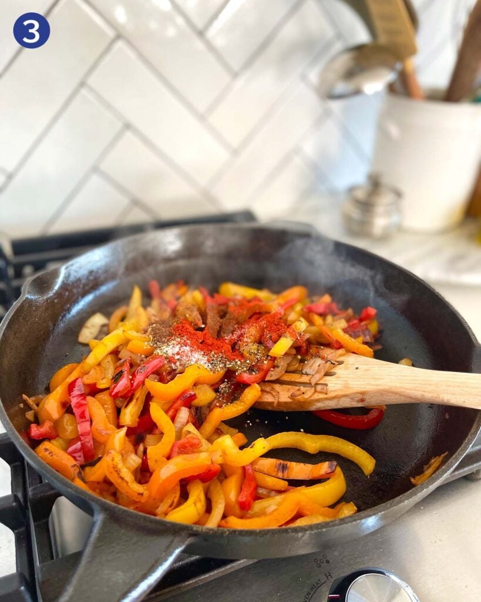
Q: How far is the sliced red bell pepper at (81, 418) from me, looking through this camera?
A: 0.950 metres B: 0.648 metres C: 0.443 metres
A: C
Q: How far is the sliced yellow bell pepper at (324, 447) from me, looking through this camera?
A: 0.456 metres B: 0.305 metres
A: A
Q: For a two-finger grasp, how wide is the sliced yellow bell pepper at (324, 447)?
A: 0.010 metres
